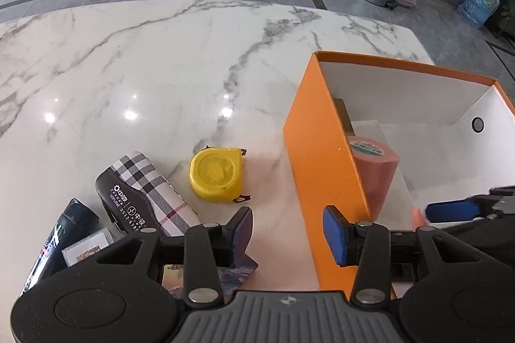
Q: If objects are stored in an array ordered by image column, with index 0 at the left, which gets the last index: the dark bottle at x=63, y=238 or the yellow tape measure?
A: the yellow tape measure
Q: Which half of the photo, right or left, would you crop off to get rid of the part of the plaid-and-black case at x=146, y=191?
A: left
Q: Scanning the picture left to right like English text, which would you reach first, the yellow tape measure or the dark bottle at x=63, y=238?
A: the dark bottle
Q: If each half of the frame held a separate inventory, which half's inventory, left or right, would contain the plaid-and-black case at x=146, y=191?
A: left
